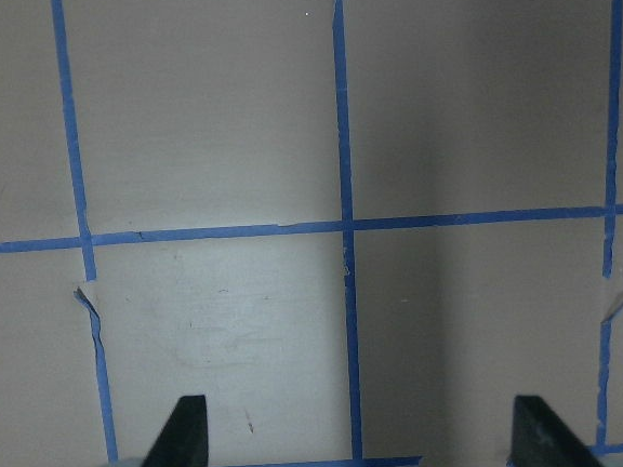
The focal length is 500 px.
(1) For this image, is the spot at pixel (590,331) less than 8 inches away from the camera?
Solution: no
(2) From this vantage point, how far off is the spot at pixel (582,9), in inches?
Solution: That's 16.9 inches.
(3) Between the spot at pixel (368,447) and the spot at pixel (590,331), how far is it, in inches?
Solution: They're about 9.5 inches apart.
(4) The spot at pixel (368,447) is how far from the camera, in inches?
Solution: I'd estimate 19.6 inches.
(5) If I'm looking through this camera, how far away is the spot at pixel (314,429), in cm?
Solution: Estimated at 49.5 centimeters.
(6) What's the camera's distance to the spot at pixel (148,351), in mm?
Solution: The camera is 483 millimeters from the spot at pixel (148,351).
